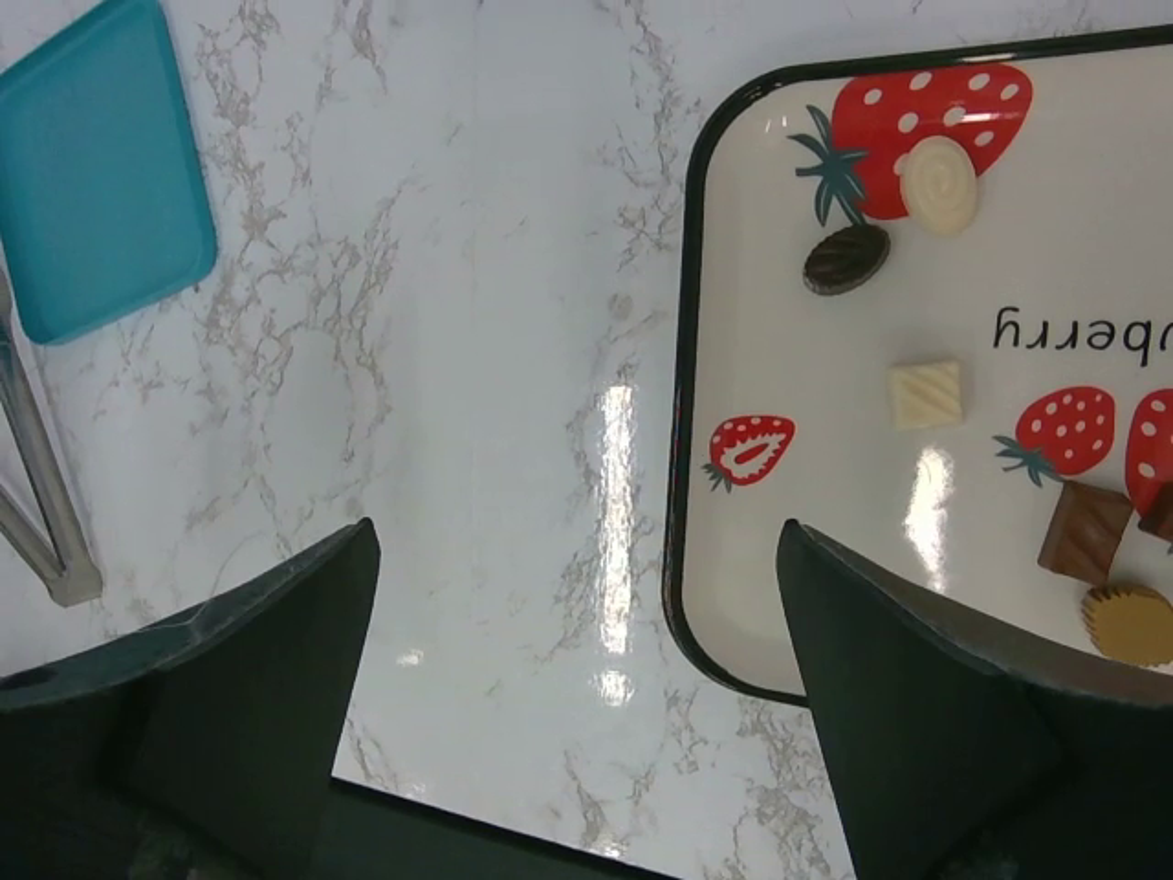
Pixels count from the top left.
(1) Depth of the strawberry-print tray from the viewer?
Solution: about 0.273 metres
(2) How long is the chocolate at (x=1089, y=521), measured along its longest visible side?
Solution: about 0.033 metres
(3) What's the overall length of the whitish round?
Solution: about 0.037 metres
